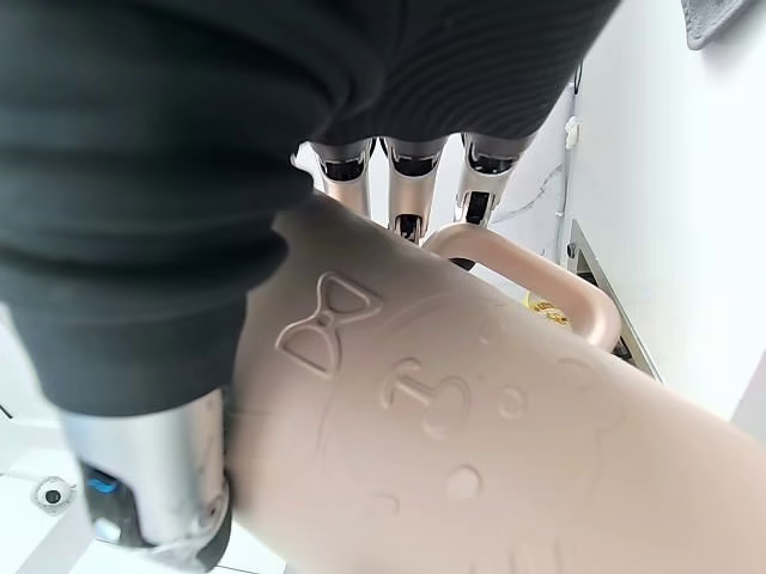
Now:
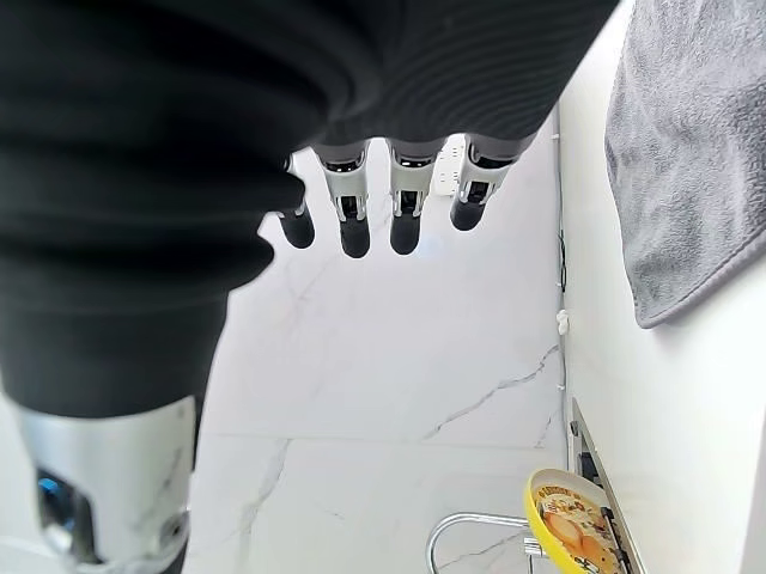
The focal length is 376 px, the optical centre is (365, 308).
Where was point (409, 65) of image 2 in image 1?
on the gripper
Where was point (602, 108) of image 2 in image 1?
out of view
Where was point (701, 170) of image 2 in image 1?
out of view
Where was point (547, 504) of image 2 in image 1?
[543, 315]
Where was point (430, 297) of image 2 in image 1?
hidden
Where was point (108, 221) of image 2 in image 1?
on the gripper
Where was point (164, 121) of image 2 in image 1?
on the gripper
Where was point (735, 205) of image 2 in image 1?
out of view
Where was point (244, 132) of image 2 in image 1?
on the gripper
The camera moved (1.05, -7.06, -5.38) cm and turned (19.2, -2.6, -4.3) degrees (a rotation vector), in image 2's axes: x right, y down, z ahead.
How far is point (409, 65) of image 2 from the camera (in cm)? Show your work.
In image 1: it moves with the camera, so can't triangulate
Depth by eye ≈ 6.5 cm
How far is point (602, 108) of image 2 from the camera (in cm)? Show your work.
In image 1: out of view, so can't triangulate
Depth by eye ≈ 47.8 cm
